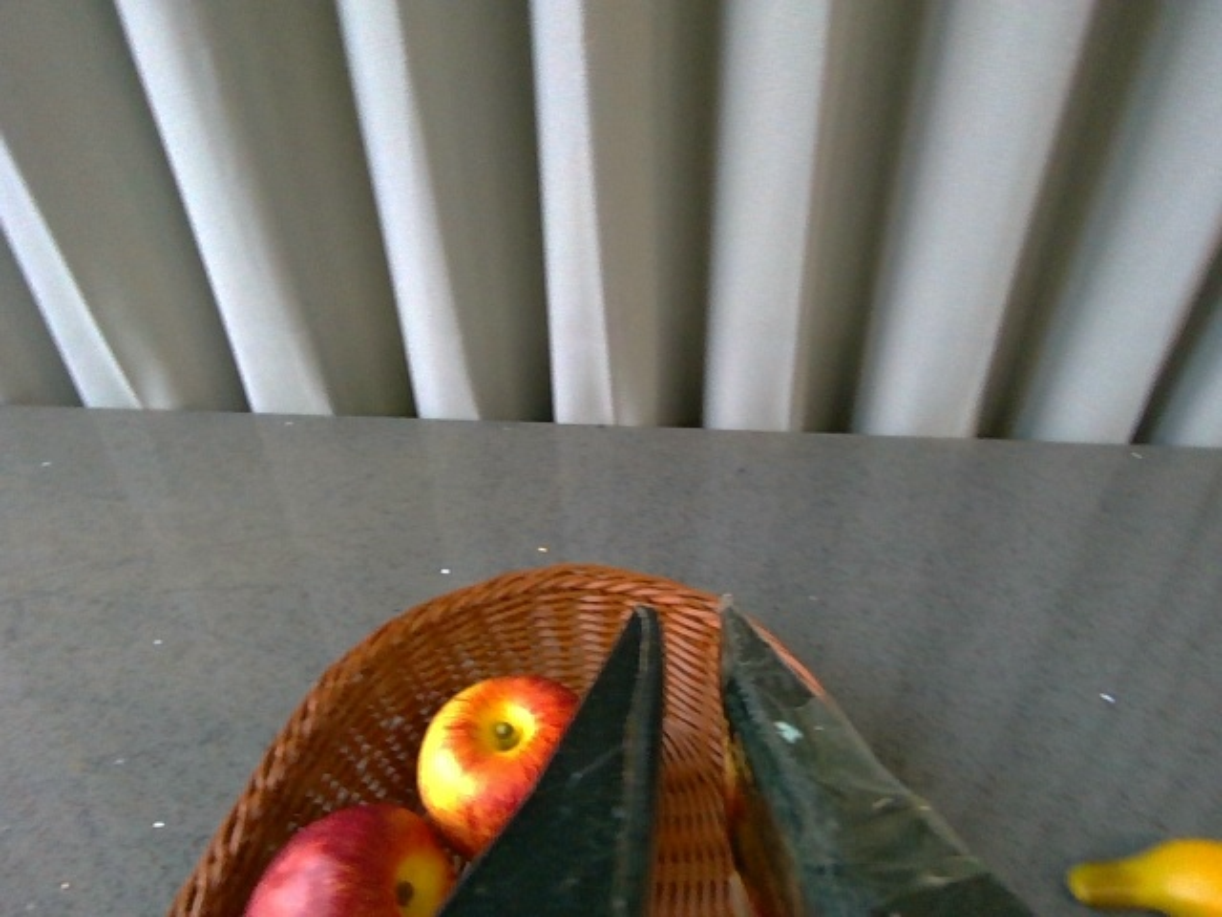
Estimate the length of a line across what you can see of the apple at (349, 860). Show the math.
Physical span ≈ 6.1 cm
Endpoints: (273, 860), (449, 860)
Span in pixels = 449 - 273 = 176 px
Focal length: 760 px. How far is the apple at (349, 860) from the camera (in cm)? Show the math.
Depth = focal length * physical span / span in pixels = 760 * 6.1 / 176 = 26.3 cm
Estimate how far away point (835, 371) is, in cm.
62.1
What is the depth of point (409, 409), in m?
0.701
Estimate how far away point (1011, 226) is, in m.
0.503
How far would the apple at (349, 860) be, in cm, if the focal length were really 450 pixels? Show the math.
Depth = focal length * physical span / span in pixels = 450 * 6.1 / 176 = 15.6 cm
